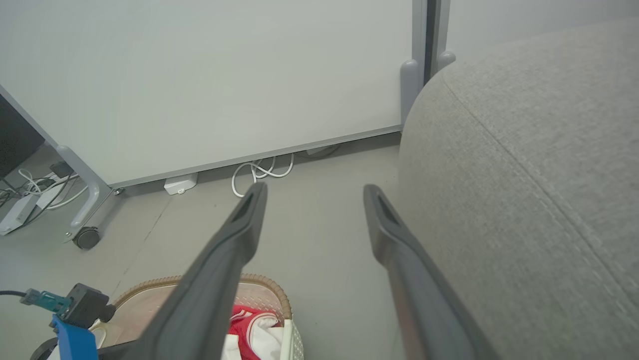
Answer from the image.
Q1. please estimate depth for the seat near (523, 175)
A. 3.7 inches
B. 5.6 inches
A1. B.

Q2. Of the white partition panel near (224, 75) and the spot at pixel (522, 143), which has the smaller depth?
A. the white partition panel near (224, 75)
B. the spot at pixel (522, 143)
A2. B.

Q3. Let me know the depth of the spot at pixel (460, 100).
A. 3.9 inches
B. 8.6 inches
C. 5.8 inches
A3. B.

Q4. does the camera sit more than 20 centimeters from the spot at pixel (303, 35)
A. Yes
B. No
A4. A.

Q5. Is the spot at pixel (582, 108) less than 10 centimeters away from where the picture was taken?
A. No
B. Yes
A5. A.

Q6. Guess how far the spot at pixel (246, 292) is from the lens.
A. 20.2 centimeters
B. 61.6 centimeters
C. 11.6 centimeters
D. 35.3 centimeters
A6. D.

